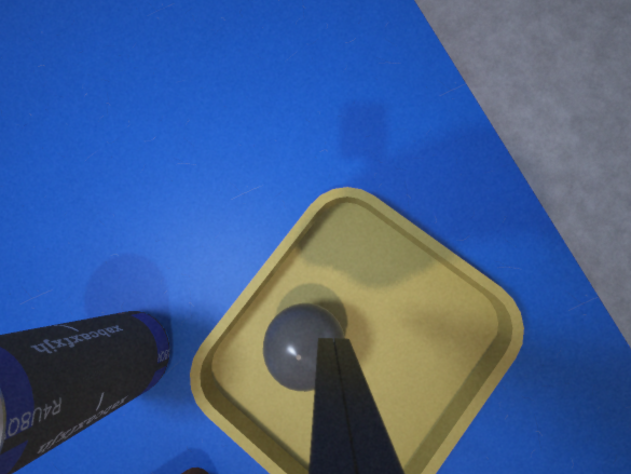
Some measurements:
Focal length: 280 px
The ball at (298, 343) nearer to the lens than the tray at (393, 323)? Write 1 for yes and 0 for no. 1
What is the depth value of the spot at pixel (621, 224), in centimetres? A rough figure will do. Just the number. 85
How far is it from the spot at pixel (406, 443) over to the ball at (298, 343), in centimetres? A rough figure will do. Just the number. 12
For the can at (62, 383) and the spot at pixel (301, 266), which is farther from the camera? spot at pixel (301, 266)
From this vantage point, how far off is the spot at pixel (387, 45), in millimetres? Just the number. 252
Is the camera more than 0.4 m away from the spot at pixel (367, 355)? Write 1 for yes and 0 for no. 0
